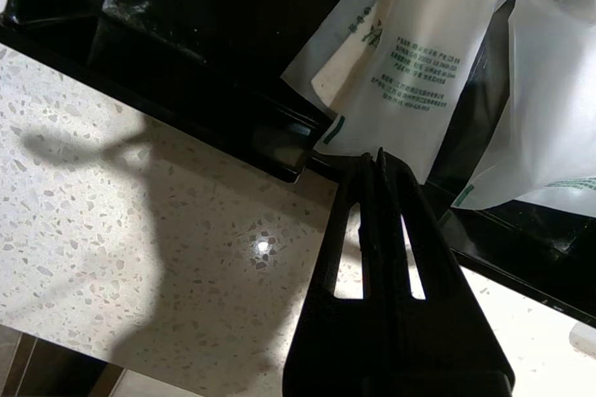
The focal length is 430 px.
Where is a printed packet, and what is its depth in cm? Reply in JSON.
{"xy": [412, 60], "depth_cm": 11.7}
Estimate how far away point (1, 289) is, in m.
0.202
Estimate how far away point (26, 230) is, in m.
0.187
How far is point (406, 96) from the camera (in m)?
0.121
